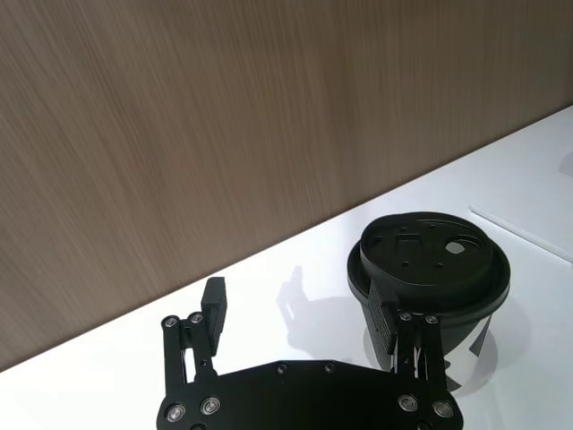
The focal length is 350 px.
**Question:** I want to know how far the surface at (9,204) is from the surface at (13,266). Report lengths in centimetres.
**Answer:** 6.3

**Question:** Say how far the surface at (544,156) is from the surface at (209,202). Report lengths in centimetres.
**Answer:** 43.9

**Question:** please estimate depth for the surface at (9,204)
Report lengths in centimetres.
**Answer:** 28.6

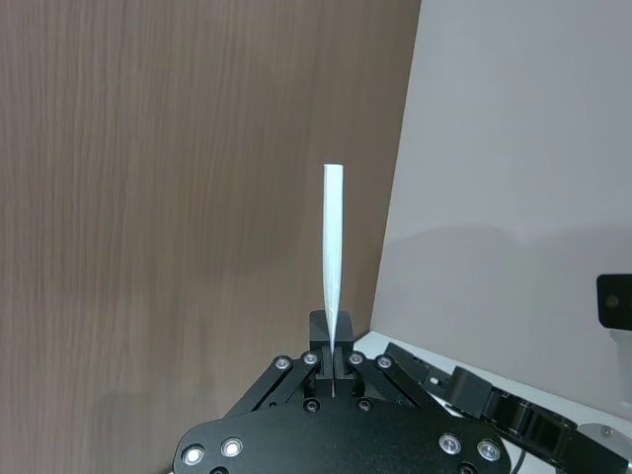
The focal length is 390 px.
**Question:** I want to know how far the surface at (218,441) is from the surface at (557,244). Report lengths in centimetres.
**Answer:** 55.7

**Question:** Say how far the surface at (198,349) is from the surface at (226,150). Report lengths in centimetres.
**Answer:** 18.3

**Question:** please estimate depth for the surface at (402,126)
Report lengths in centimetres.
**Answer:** 62.3

